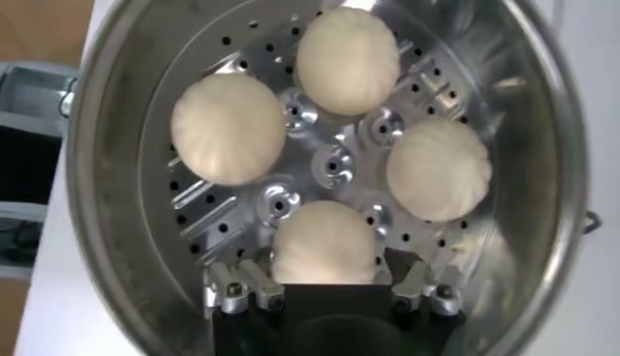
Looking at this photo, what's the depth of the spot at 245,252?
about 24.0 cm

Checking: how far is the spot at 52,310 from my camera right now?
about 34.8 cm

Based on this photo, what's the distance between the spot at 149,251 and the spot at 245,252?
about 6.5 cm

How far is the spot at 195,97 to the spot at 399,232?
about 17.8 cm

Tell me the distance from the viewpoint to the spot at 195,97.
about 19.7 cm

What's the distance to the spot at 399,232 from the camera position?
about 25.1 cm

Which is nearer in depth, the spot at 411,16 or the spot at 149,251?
the spot at 149,251

